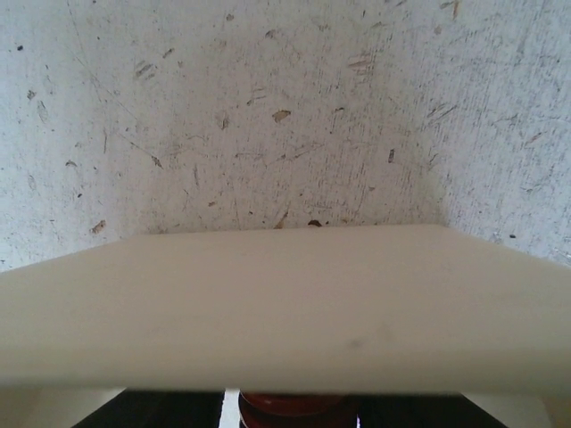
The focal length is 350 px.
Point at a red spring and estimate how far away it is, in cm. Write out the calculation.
Position in the image: (299, 407)
Endpoints: (240, 410), (357, 410)
Size in the image = 357 - 240 = 117 px
True size ≈ 2.6 cm
Depth = focal length · true size / size in the image = 350 · 2.6 / 117 = 7.8 cm
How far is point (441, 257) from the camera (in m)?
0.067
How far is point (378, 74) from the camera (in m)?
0.088
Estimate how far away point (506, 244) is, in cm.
9.4
